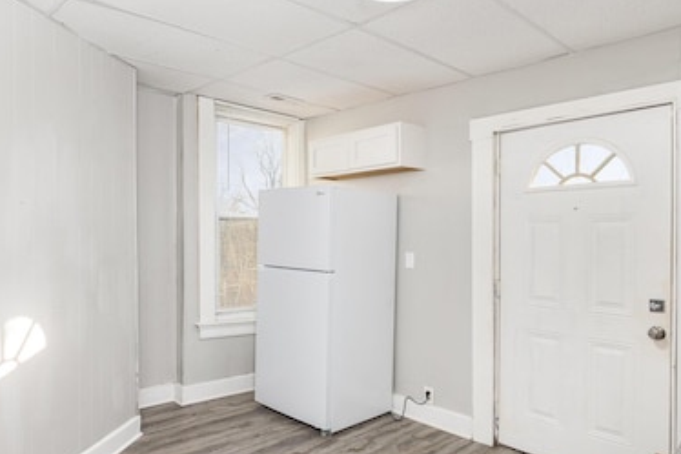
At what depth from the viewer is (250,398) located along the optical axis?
3.88 metres

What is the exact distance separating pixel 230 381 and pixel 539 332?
2.27 m

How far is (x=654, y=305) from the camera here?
2707 mm

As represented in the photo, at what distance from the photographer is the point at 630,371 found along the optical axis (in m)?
2.77

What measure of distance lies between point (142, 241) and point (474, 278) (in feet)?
7.46

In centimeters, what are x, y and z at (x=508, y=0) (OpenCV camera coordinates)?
(70, -95, 230)

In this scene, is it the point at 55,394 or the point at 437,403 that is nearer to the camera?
the point at 55,394

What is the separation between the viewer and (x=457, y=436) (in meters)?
3.30

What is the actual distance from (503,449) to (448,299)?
95 centimetres

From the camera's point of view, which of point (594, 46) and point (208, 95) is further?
point (208, 95)

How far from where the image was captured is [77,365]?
7.99ft

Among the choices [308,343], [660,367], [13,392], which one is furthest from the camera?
[308,343]

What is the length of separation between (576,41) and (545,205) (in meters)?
0.86

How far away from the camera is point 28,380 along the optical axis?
2.07 meters

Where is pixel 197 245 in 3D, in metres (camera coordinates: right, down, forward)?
(-1.09, 0.14, 3.73)

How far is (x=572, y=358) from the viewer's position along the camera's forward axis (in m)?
2.97

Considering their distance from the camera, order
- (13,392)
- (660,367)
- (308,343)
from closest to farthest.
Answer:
(13,392) → (660,367) → (308,343)

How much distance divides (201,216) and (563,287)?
245 cm

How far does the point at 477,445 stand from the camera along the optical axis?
126 inches

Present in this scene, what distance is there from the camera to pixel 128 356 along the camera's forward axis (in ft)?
9.65

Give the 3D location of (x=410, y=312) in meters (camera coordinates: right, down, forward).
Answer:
(0.48, 0.61, 3.64)

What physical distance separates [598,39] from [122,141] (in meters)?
2.62
